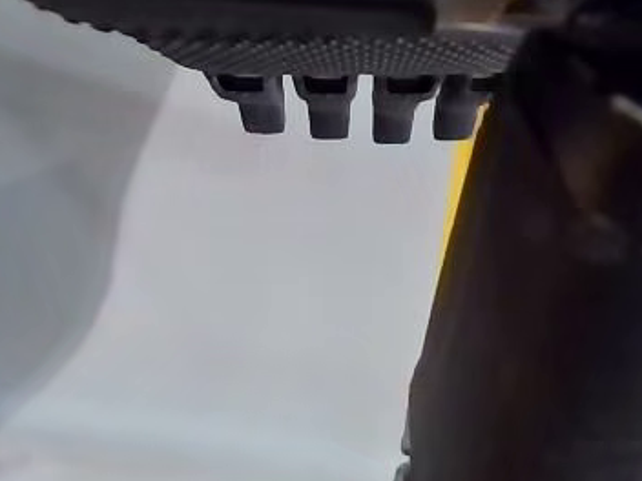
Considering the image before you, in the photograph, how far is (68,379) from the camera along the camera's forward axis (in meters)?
0.436

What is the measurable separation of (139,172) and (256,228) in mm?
107

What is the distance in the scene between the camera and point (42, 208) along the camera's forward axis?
43.2 centimetres

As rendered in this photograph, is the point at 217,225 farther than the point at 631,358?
Yes

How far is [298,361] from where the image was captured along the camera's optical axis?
1.617 feet

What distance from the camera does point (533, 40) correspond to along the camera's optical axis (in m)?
0.054

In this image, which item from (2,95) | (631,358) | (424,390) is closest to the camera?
(631,358)

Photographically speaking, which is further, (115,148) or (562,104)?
(115,148)

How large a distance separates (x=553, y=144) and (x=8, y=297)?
0.454m

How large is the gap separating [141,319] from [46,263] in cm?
8.3

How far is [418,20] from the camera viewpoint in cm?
5.6

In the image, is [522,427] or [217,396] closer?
[522,427]

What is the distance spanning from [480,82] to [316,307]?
1.377 feet

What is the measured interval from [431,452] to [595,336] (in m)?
0.029

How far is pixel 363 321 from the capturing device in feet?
1.698

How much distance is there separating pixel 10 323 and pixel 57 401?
2.72 inches

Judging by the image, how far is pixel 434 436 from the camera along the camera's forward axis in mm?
68

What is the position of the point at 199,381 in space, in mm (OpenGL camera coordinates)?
(-99, -117, -466)

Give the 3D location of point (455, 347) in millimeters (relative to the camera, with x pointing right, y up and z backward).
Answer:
(16, -13, -64)

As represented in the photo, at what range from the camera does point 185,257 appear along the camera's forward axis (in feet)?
1.523

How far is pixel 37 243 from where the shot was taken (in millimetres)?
430

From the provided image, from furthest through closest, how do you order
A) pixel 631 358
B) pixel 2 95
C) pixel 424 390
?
pixel 2 95 → pixel 424 390 → pixel 631 358

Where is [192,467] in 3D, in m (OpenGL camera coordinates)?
(-0.103, -0.185, -0.463)
